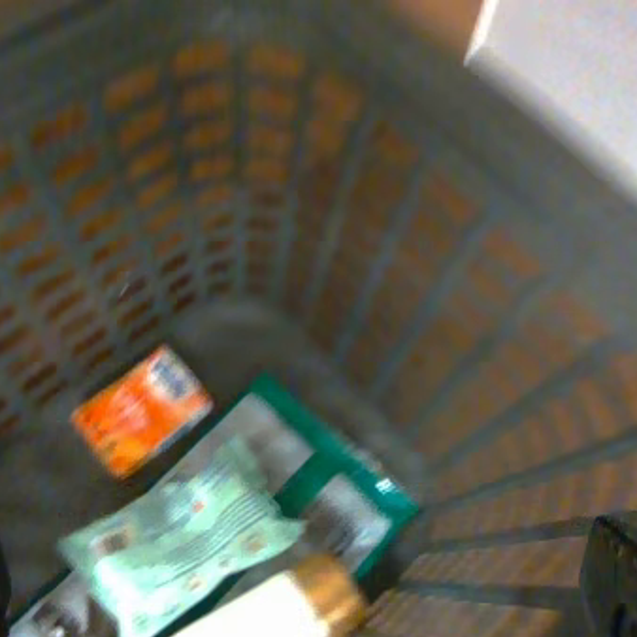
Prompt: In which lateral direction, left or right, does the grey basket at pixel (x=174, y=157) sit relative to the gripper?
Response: left

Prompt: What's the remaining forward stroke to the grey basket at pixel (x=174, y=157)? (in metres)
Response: 0.259 m

